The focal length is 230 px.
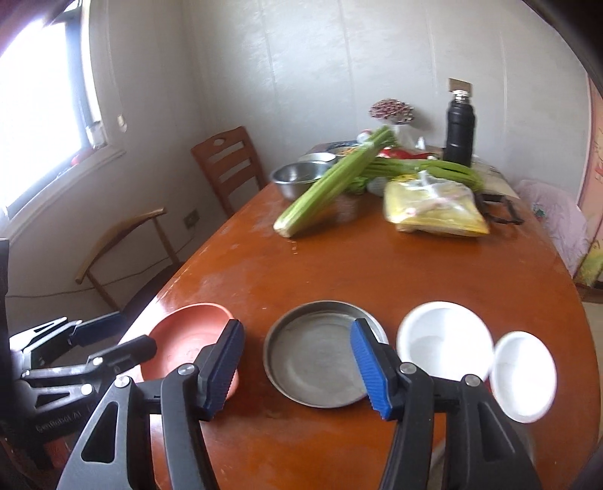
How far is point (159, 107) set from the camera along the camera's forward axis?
80.9 cm

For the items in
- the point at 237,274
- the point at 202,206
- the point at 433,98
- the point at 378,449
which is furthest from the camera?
the point at 202,206

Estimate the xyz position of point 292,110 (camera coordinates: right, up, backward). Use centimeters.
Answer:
(-3.3, 78.8, -100.7)

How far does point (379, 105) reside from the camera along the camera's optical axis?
77.0 cm

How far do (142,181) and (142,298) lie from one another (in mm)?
543

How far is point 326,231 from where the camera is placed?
44.2 cm

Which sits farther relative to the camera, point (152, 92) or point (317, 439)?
point (152, 92)

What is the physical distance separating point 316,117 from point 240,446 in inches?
48.92

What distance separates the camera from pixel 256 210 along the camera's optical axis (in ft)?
1.823

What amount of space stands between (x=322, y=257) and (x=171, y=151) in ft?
3.572

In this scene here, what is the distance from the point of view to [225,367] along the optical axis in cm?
8.6

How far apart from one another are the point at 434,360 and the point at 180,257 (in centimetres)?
126.7

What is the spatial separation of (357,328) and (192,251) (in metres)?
1.326

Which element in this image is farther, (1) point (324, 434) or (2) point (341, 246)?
(2) point (341, 246)

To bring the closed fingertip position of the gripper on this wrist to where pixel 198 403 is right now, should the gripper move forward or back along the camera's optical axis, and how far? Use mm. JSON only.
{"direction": "back", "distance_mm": 67}

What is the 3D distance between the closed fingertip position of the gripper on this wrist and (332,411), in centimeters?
14.2

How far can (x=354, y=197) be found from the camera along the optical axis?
535 millimetres

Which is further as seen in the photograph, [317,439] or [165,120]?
[165,120]

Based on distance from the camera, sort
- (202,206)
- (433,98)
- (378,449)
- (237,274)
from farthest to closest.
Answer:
(202,206) > (433,98) > (237,274) > (378,449)

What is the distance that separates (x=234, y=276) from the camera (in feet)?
1.257

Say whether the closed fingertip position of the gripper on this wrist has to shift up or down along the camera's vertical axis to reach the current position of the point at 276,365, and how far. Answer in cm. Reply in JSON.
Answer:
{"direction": "down", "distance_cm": 8.2}

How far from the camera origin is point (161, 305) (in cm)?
35.2

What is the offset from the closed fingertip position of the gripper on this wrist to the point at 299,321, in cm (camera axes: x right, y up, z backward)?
(0.0, -3.7, -16.0)

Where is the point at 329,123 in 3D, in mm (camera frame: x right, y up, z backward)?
(154, 699, -998)

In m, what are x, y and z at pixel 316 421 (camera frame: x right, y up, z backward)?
(0.018, -0.161, -0.197)

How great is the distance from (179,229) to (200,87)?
2.902 feet

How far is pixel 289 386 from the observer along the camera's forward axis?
0.755ft
